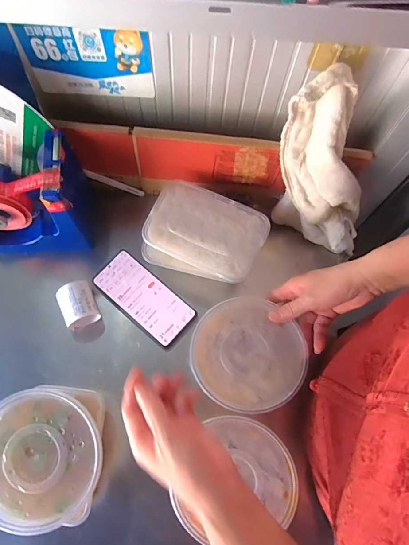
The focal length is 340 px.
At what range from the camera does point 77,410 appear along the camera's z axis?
355 mm

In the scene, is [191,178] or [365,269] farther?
[191,178]

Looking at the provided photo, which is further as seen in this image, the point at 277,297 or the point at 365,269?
the point at 277,297

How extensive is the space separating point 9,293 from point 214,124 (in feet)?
1.305

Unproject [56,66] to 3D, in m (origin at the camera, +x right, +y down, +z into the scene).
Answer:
(-0.179, -0.242, 0.432)

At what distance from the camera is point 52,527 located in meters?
0.319

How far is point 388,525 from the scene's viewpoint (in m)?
0.208

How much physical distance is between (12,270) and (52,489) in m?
0.350

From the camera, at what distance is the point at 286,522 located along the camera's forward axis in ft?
1.175

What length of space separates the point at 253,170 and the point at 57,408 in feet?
1.308

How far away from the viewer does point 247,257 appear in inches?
19.02

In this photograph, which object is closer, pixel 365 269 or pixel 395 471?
pixel 395 471

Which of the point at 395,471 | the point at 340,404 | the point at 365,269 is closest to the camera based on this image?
the point at 395,471

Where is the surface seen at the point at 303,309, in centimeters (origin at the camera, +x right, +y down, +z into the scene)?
(11.7, 4.8, 42.0)

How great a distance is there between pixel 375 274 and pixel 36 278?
1.566ft

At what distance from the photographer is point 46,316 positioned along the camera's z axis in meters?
0.506

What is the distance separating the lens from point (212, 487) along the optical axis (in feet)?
0.860

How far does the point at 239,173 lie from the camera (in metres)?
0.514

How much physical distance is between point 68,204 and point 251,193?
0.902 ft

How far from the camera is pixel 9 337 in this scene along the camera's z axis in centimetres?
49.4

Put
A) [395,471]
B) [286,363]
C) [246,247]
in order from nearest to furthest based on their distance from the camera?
[395,471] < [286,363] < [246,247]

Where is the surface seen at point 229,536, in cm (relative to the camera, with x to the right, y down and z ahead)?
(2.0, 20.9, 24.8)

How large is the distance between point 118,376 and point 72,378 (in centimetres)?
6.7
